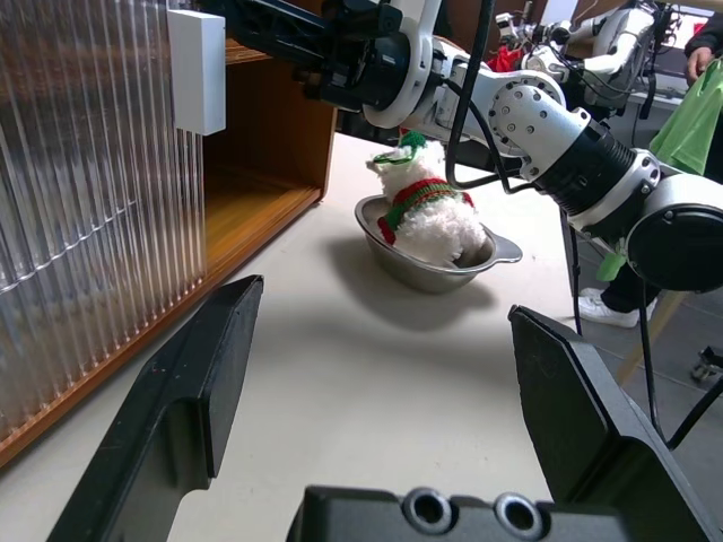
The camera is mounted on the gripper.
Which of the round steel bowl and the point at <670, 255> is at the front, depth-wise?
The point at <670, 255>

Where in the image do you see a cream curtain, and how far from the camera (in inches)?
I can't tell, because I don't see any cream curtain.

What's nearer the camera in this picture, the small fluffy white plush toy or the point at <554, 454>?
The point at <554, 454>

